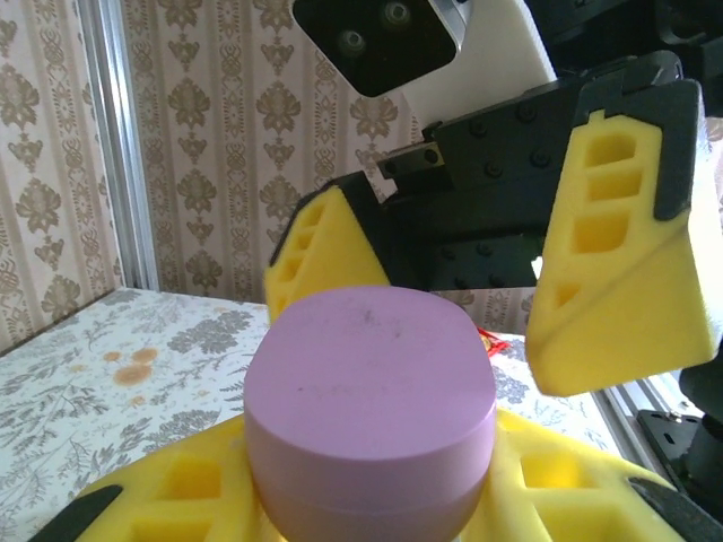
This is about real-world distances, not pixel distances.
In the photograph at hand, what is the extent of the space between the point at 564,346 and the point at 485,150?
0.279 ft

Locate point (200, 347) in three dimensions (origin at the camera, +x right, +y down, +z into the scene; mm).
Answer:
(-215, 98, 571)

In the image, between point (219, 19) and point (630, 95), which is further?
point (219, 19)

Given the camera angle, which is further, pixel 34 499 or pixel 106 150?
pixel 106 150

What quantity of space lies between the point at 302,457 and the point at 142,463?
0.030 metres

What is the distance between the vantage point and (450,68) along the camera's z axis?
0.142m

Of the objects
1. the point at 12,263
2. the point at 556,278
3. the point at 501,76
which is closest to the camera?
the point at 556,278

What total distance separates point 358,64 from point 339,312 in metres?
0.092

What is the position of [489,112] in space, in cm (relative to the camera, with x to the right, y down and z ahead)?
(3.9, -5.0, 13.7)

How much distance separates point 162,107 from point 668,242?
2.430 feet

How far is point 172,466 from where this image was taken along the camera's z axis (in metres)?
0.067

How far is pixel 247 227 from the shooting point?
71.8 cm

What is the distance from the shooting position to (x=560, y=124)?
0.128 m

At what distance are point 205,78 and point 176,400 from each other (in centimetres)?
45.8

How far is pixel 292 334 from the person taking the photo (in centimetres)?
7.6

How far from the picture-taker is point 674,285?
7.6 cm

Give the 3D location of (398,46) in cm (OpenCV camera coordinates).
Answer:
(1.0, -6.7, 13.1)

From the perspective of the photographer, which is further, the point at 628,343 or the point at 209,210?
the point at 209,210

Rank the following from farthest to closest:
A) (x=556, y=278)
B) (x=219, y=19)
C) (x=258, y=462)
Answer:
(x=219, y=19), (x=556, y=278), (x=258, y=462)

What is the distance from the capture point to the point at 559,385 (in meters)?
0.082

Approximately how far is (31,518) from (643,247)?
44.5 centimetres

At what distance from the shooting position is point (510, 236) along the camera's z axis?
0.518ft

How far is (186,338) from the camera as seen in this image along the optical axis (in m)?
0.591
